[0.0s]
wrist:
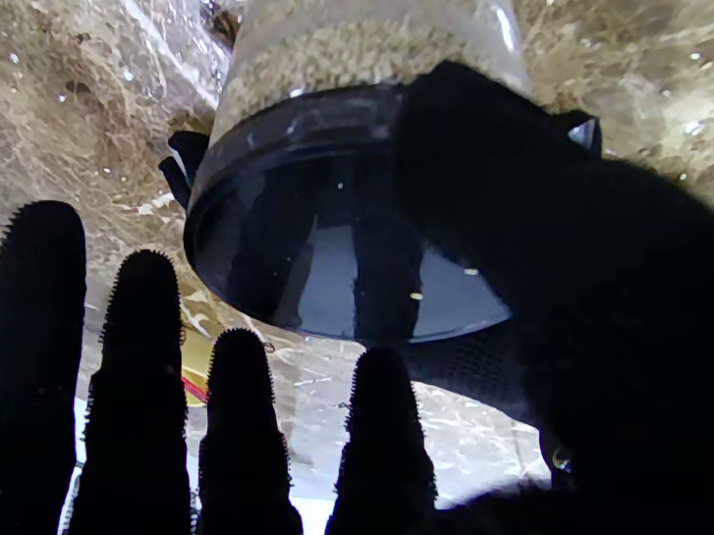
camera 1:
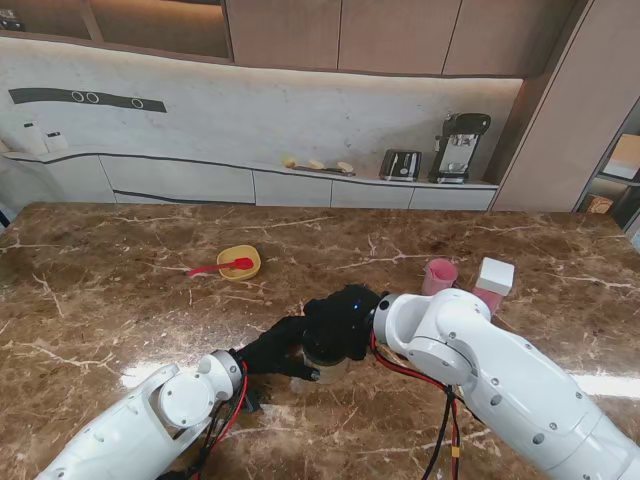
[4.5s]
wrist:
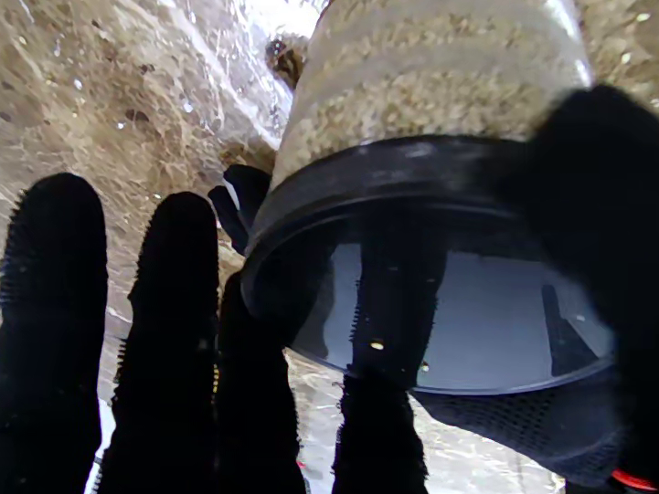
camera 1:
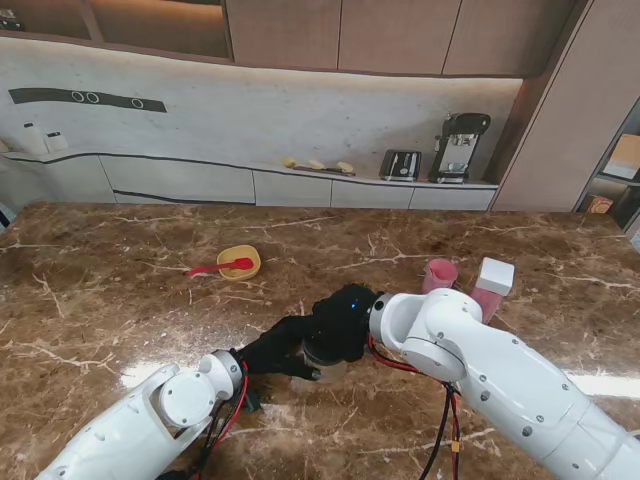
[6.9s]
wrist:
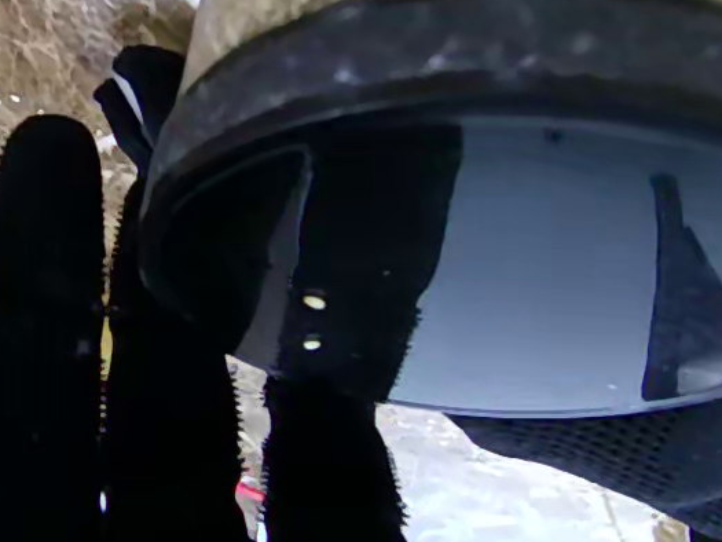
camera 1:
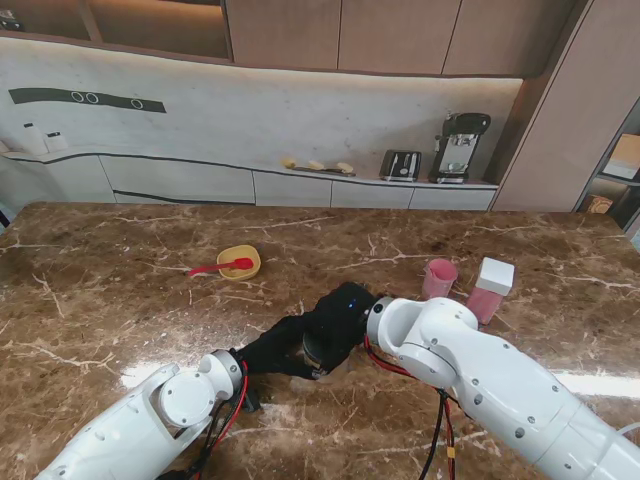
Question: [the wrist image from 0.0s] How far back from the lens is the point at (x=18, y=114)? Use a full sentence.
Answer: Measured from the camera, the point at (x=18, y=114) is 21.4 cm away.

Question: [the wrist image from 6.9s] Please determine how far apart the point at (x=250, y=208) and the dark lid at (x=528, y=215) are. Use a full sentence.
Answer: A string stretched from the point at (x=250, y=208) to the dark lid at (x=528, y=215) would measure 2.9 cm.

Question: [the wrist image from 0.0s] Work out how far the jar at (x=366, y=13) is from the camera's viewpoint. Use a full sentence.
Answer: The z-distance from the camera to the jar at (x=366, y=13) is 12.3 cm.

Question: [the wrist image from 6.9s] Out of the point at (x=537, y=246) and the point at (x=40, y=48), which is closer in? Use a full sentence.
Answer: Of the point at (x=537, y=246) and the point at (x=40, y=48), nearest the camera position is the point at (x=537, y=246).

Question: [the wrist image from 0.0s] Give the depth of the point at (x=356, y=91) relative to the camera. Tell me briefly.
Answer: The point at (x=356, y=91) is at a depth of 11.1 cm.

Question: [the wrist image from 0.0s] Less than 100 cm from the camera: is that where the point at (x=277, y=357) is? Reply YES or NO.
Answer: YES.

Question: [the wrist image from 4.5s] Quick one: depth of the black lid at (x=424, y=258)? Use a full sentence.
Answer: From where the picture was taken, the black lid at (x=424, y=258) is about 10.1 cm away.

